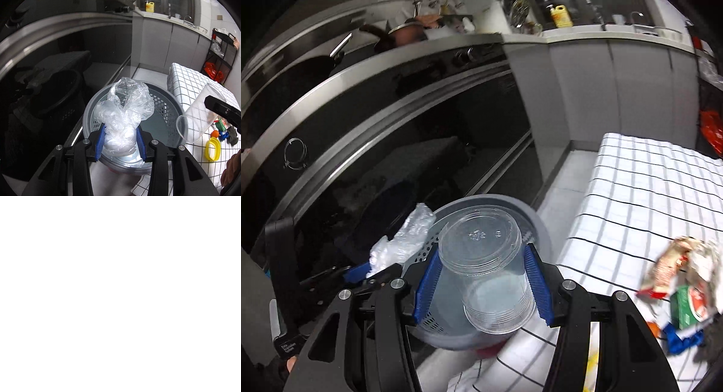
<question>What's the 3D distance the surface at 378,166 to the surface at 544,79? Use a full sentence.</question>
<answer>Between the surface at 378,166 and the surface at 544,79, the distance is 820 millimeters.</answer>
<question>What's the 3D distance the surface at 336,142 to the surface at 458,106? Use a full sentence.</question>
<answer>Between the surface at 336,142 and the surface at 458,106, the distance is 294 millimeters.</answer>
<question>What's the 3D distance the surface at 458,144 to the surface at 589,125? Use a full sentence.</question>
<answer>Between the surface at 458,144 and the surface at 589,125, the distance is 912 millimeters.</answer>
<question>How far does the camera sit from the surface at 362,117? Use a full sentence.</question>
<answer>From the look of it, the surface at 362,117 is 254 millimeters from the camera.</answer>
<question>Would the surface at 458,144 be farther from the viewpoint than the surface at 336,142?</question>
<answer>Yes</answer>
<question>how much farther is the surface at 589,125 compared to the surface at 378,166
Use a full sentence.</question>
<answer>Compared with the surface at 378,166, the surface at 589,125 is farther from the lens by 607 millimeters.</answer>
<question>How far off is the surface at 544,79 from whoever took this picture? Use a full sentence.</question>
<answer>Seen from the camera, the surface at 544,79 lies at a depth of 699 millimeters.</answer>
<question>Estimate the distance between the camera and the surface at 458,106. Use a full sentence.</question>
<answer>The z-distance from the camera to the surface at 458,106 is 409 millimeters.</answer>
